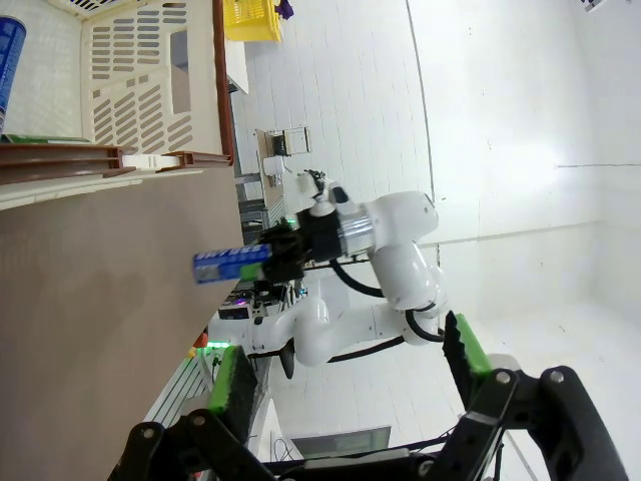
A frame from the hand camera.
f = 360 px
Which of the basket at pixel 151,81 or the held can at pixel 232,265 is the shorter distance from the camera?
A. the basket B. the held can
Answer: A. the basket
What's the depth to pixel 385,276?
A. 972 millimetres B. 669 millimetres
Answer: B. 669 millimetres
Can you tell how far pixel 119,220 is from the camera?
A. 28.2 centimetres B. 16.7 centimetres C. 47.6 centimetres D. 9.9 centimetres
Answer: C. 47.6 centimetres
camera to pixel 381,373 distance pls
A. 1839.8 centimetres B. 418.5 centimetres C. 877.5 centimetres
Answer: B. 418.5 centimetres
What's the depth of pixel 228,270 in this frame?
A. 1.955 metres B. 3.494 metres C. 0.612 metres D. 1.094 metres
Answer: C. 0.612 metres
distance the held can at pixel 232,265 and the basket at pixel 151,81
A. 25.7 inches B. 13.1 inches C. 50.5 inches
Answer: B. 13.1 inches
